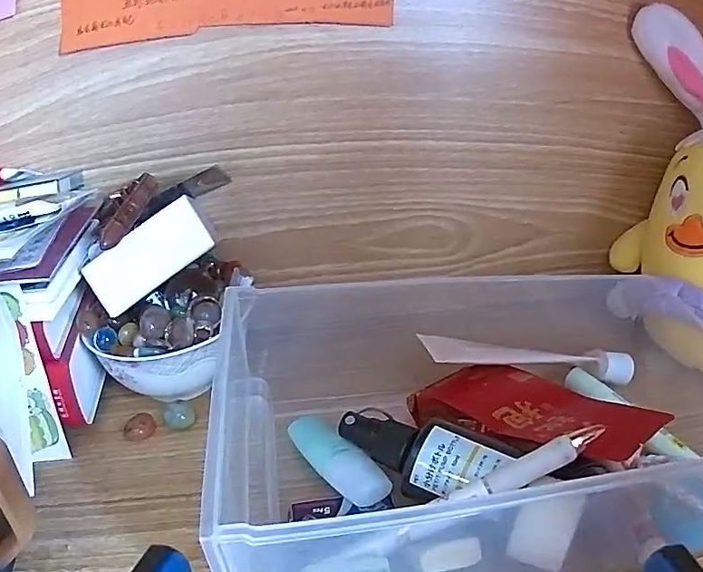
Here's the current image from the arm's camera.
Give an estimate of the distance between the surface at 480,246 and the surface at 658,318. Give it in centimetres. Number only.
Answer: 14.6
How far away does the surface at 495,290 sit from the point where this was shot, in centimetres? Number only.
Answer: 30.7
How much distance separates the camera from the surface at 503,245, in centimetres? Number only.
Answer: 41.3
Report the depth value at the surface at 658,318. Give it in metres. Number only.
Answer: 0.307
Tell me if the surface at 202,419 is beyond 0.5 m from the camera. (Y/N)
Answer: N
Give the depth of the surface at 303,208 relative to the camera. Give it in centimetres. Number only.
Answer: 37.7
